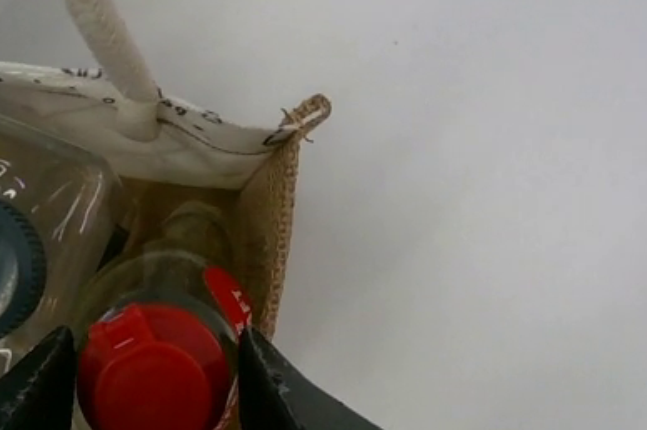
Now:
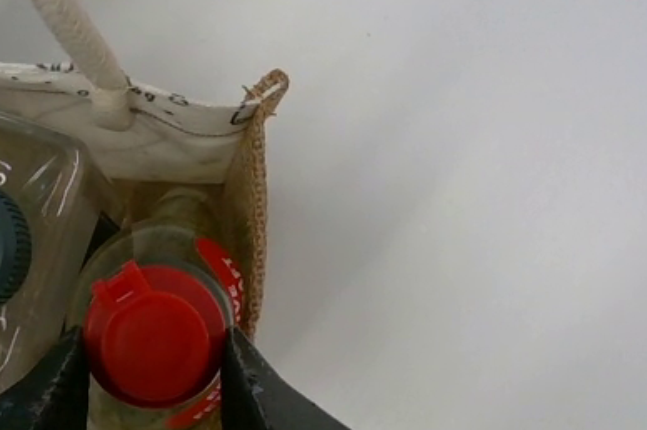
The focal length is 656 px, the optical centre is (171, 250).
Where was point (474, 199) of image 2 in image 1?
[495, 219]
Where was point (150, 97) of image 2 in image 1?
[181, 111]
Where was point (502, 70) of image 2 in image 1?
[534, 87]
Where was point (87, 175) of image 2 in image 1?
[108, 194]
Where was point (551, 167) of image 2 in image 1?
[576, 191]
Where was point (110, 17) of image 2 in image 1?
[131, 5]
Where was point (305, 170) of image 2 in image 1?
[324, 179]
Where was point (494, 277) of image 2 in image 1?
[509, 300]
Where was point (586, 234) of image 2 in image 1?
[606, 262]
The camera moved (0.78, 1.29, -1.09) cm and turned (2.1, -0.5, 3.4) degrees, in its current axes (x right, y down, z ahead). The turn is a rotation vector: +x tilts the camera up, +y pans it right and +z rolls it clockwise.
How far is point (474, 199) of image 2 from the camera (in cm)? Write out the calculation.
In image 1: (495, 219)
Lens distortion: small
Without the rotation = (495, 219) rotated by (-2.1, 0.5, -3.4) degrees = (500, 224)
Parallax in x = 500 - 474 = 26 px
Pixels from centre = 500 - 171 = 329 px
Depth = (focal length * move right - pixels from centre * move ahead) / parallax = (656 * 0.78 - 329 * (-1.09)) / 26 = (511.68 - (-358.61)) / 26 = 870.29 / 26 = 33.5 cm
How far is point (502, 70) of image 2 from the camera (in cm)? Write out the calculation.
In image 1: (534, 87)
Lens distortion: small
Without the rotation = (534, 87) rotated by (-2.1, 0.5, -3.4) degrees = (529, 90)
Parallax in x = 529 - 502 = 27 px
Pixels from centre = 529 - 171 = 358 px
Depth = (focal length * move right - pixels from centre * move ahead) / parallax = (656 * 0.78 - 358 * (-1.09)) / 27 = (511.68 - (-390.22)) / 27 = 901.9 / 27 = 33.4 cm
